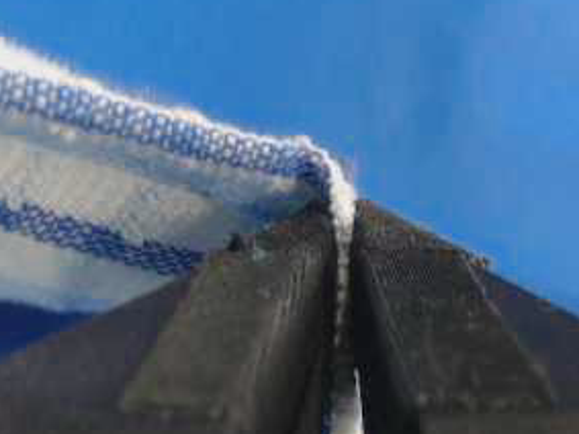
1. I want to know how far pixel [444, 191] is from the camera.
Approximately 0.306 m.
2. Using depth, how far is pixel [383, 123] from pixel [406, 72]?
Approximately 0.016 m.
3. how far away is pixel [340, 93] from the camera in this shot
Approximately 0.299 m.
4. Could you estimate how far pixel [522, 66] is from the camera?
Approximately 0.327 m.
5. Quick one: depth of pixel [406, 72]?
Approximately 0.310 m.
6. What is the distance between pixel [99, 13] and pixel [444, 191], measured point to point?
Approximately 0.090 m.
